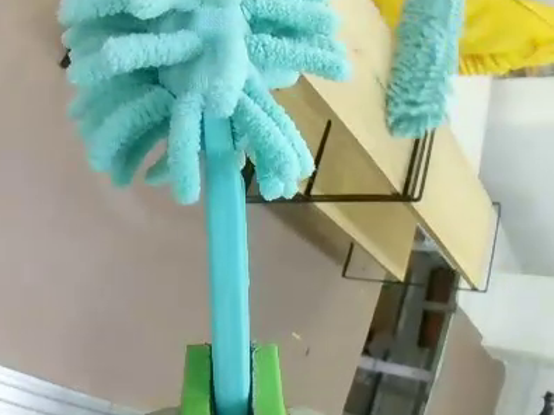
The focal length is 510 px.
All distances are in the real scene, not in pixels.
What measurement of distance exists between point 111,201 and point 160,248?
0.122 metres

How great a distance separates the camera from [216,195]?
11.9cm

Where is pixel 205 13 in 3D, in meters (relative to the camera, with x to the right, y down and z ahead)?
(-0.015, -0.043, 0.107)

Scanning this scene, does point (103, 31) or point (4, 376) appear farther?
point (4, 376)

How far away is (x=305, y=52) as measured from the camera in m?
0.129

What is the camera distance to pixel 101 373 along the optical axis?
726 mm

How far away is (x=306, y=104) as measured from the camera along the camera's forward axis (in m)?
0.843

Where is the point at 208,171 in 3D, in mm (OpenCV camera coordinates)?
(-16, -9, 121)

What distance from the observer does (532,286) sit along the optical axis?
7.578 feet

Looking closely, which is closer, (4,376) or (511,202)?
(4,376)

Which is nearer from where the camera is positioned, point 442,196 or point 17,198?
point 17,198

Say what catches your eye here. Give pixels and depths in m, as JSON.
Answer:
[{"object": "duster", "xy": [195, 30], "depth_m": 0.107}]

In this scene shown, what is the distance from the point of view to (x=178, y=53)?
10.7 centimetres

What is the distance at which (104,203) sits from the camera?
734 mm

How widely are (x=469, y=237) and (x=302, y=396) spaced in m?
0.517

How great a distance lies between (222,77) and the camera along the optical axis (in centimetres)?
10.8

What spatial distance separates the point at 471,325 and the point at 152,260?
1.852 meters

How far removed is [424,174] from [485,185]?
201.0 cm
